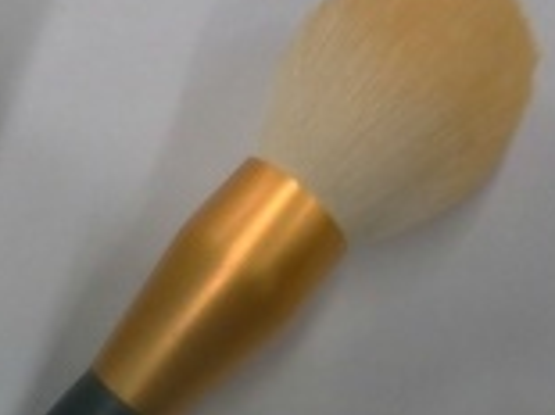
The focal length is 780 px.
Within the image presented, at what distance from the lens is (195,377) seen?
12.9 centimetres

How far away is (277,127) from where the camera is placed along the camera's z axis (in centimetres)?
13.2

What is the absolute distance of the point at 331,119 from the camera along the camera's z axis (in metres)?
0.127

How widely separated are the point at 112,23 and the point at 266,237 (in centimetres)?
6.3

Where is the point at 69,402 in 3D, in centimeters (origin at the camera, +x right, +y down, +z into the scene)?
(-3.5, 3.3, 12.6)

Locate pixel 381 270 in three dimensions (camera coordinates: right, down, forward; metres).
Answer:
(0.020, 0.013, 0.156)

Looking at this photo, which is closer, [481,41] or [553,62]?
[481,41]

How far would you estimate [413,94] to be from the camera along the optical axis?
0.417 ft

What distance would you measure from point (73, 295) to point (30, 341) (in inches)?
0.48

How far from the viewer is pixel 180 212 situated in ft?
0.502

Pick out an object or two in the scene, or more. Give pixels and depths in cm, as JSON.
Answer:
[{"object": "brush", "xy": [245, 291], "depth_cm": 12.8}]

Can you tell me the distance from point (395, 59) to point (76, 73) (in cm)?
6.6

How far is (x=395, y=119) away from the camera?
0.127 meters

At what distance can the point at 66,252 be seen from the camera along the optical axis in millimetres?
148

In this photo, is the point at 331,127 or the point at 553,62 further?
the point at 553,62

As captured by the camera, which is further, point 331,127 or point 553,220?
point 553,220

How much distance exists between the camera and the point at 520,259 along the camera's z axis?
0.160 metres

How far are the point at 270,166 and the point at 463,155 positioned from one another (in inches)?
1.24
